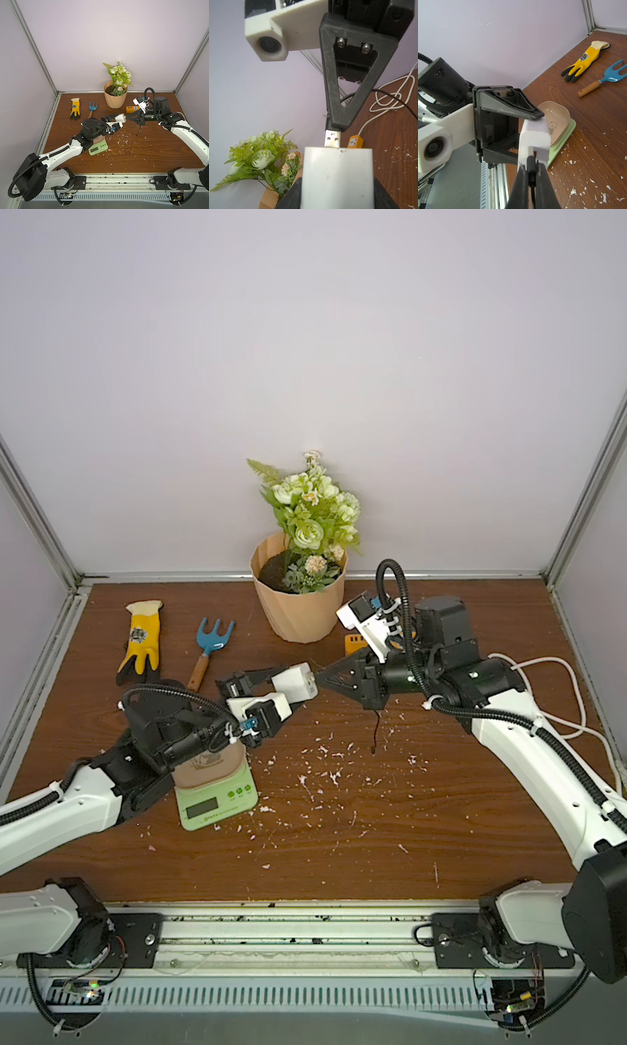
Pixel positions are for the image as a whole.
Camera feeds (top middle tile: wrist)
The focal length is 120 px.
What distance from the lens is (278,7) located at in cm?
11.8

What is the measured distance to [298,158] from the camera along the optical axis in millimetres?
383

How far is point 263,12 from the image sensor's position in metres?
0.120

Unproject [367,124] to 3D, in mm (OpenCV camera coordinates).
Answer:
(239, 85, 483)

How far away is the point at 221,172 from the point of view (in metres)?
0.443

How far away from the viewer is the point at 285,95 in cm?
63.6

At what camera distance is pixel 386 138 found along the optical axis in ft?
1.170

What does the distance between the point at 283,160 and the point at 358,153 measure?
38.0 cm

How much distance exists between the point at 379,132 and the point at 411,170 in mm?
167

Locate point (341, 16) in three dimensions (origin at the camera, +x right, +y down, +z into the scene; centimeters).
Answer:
(2.4, -6.7, 9.8)

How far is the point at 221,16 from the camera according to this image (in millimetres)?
590

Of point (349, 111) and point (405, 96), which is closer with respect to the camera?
point (349, 111)

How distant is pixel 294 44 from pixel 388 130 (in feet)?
1.299

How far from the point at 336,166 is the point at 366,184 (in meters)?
0.022

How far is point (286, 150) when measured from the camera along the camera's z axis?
0.419m

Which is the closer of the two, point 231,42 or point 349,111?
point 349,111

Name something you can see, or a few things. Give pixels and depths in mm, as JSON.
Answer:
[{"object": "USB plug", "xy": [332, 139], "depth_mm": 87}]

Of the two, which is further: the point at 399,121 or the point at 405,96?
the point at 405,96
